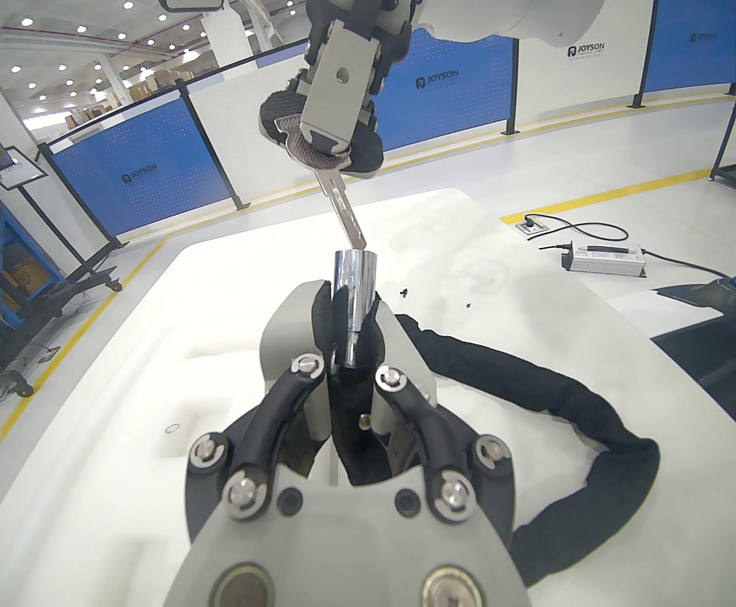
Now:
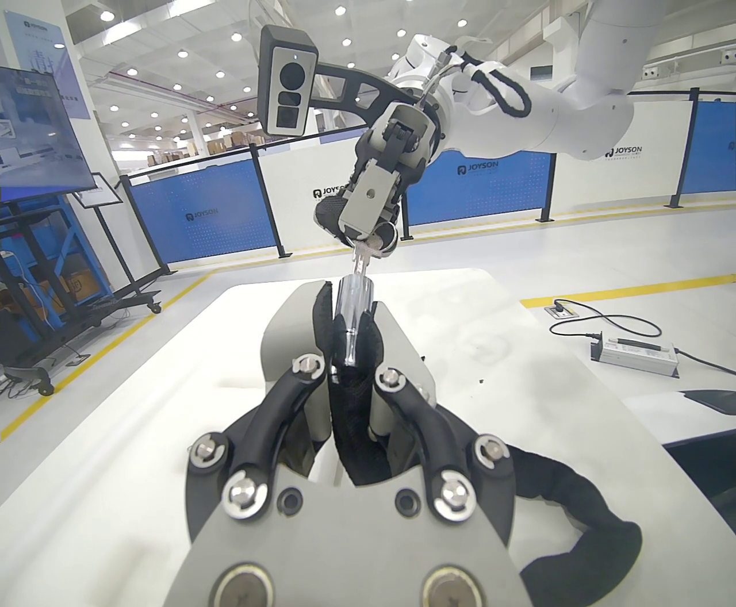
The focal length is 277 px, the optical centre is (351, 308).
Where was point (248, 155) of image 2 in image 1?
[177, 94]
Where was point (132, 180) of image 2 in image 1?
[52, 148]
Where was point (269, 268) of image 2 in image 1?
[228, 222]
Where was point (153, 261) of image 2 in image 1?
[100, 236]
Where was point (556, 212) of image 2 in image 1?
[521, 123]
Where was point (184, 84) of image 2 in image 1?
[89, 25]
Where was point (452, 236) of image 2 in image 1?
[418, 161]
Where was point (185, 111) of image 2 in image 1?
[96, 56]
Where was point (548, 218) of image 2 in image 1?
[514, 130]
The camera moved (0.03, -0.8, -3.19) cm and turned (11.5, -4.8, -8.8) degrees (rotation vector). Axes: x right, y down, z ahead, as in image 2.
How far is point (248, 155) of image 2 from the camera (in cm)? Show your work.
Match in image 1: (177, 94)
Lens distortion: too large to triangulate
Depth ≈ 278.9 cm
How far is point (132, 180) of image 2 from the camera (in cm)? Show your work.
Match in image 1: (52, 148)
Lens distortion: too large to triangulate
Depth ≈ 299.3 cm
